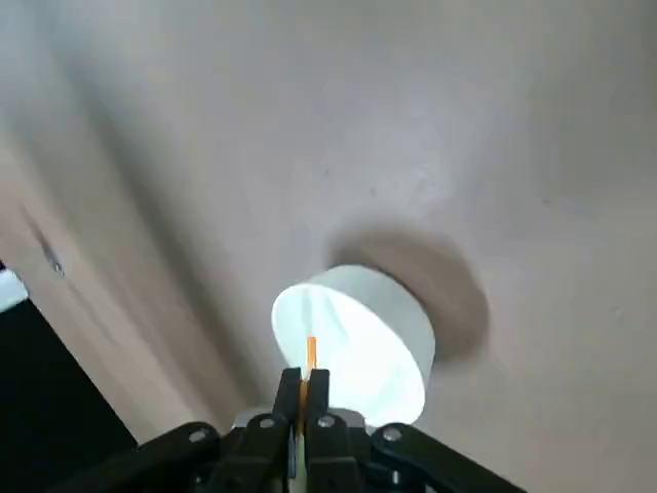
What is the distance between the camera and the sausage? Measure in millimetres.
no sausage in view
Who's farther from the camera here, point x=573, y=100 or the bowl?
the bowl
